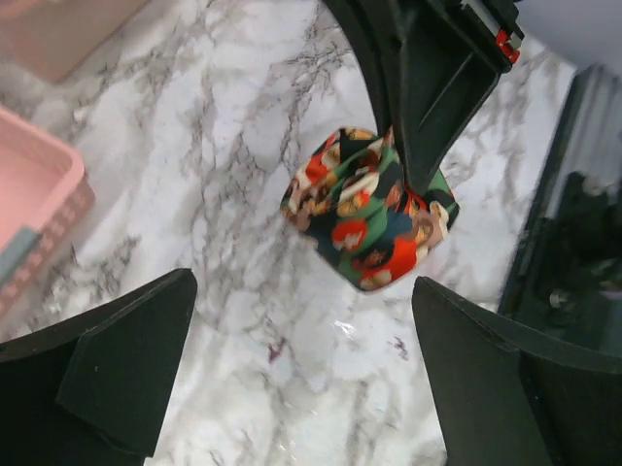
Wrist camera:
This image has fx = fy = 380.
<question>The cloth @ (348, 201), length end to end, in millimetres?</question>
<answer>87 millimetres.</answer>
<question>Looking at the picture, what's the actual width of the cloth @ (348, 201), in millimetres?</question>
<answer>62 millimetres.</answer>
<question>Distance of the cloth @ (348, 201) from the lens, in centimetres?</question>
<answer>18 centimetres.</answer>
